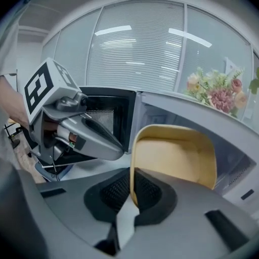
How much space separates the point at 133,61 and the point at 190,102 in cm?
83.8

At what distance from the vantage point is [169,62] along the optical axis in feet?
1.722

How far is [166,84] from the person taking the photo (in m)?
0.631

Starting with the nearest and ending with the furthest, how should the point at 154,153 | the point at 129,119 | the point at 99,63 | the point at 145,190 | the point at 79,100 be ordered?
the point at 145,190 → the point at 79,100 → the point at 154,153 → the point at 129,119 → the point at 99,63

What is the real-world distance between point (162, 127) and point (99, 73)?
1011 millimetres

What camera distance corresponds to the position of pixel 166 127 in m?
0.123

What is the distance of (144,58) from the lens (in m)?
0.580

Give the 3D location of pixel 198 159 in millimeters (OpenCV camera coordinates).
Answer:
(157, 70, 130)

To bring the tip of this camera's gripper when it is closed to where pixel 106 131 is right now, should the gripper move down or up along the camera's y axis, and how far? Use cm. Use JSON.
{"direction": "up", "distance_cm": 4.8}

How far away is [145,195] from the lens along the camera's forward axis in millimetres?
72

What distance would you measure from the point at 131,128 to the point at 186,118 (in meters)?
0.180

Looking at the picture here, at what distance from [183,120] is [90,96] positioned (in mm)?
403

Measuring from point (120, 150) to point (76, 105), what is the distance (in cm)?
10.3

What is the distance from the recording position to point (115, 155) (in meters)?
0.115

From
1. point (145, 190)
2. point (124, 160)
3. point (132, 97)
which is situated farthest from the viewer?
point (124, 160)

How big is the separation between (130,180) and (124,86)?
0.858m

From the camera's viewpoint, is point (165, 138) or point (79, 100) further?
point (165, 138)

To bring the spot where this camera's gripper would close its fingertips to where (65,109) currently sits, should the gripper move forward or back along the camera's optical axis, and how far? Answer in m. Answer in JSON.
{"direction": "back", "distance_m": 0.020}

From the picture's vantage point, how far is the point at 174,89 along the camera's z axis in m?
0.611

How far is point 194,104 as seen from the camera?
91 millimetres

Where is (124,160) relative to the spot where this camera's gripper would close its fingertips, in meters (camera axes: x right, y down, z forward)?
(-0.021, 0.070, 0.179)

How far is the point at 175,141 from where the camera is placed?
5.63 inches

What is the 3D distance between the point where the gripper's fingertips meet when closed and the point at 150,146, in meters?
0.057

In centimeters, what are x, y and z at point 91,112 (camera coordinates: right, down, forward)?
(-10.7, -4.8, 20.2)

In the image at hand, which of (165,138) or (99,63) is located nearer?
(165,138)

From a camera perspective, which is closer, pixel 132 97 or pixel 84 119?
pixel 84 119

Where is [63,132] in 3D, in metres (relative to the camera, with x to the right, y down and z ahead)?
(-0.091, 0.005, 0.086)
